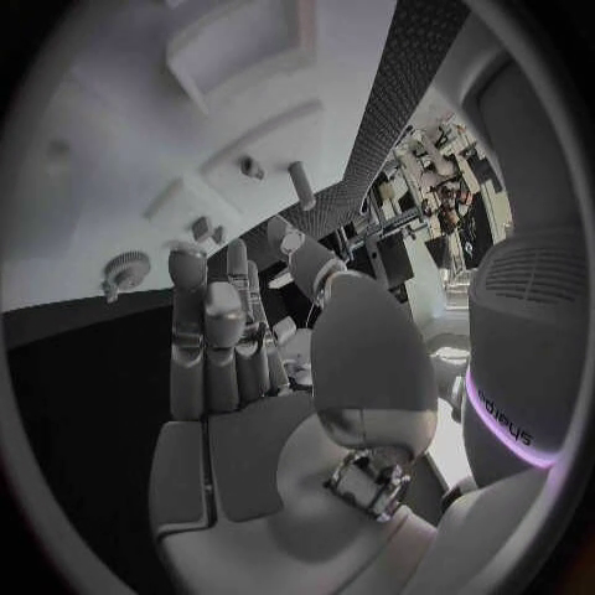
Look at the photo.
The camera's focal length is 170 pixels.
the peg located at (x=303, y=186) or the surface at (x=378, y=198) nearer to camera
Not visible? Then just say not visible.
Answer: The peg located at (x=303, y=186)
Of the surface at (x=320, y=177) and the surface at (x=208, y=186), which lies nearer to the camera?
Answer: The surface at (x=208, y=186)
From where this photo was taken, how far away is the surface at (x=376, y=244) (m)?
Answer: About 1.065 metres
